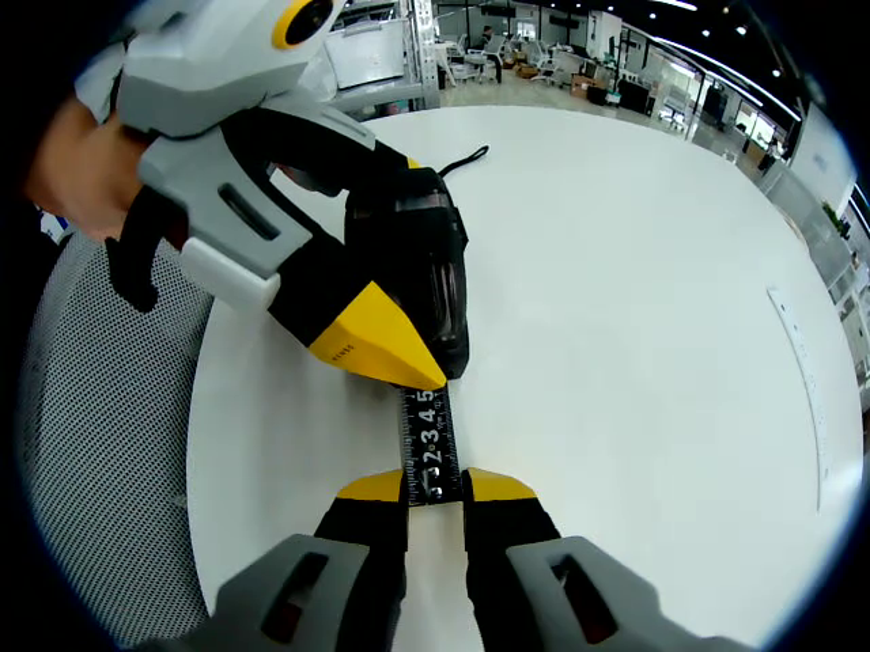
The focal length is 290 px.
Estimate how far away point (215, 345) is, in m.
0.171
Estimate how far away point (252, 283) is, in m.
0.065
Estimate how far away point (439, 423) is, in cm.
12.0
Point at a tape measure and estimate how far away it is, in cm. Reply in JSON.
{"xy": [432, 476], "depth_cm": 11.1}
